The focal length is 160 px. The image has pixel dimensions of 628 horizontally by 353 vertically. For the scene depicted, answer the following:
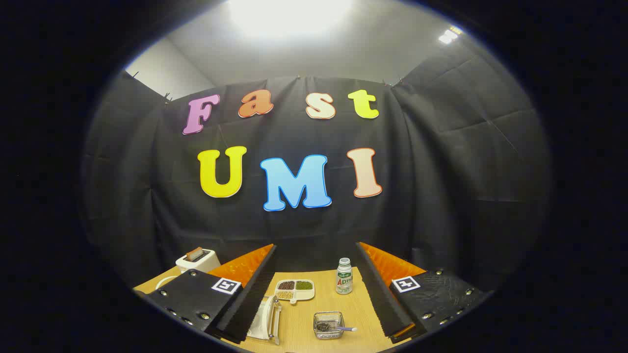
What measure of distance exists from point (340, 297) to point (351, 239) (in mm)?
372

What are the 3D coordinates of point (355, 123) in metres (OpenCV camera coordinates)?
(0.204, -0.374, 0.814)

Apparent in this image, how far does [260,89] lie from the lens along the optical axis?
0.751 metres

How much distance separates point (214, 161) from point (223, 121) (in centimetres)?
25.8

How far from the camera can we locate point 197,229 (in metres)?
0.661

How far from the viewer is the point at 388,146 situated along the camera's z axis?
82.6 centimetres

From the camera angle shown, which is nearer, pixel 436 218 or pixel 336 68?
pixel 436 218

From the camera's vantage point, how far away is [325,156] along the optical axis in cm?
77.9

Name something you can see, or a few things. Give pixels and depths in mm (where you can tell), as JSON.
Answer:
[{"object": "bench", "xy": [338, 306]}, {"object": "small bottle", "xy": [344, 277], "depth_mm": 435}, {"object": "basket", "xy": [327, 325]}, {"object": "toaster", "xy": [197, 260], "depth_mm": 412}, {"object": "dish rack", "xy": [273, 318]}, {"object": "tray", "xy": [295, 290], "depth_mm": 483}]

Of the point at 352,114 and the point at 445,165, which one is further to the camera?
the point at 352,114

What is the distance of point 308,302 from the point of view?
41.3cm

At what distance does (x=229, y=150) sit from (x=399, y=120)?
3.265ft

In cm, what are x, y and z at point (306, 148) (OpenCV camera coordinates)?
(-5.8, -19.5, 76.9)

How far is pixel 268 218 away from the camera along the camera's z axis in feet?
2.391

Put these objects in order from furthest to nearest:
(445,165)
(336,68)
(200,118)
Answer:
(336,68) > (200,118) > (445,165)

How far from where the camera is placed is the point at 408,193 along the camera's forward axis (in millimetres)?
808

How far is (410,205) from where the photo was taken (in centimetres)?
80.7

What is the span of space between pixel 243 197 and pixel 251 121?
45.6 cm
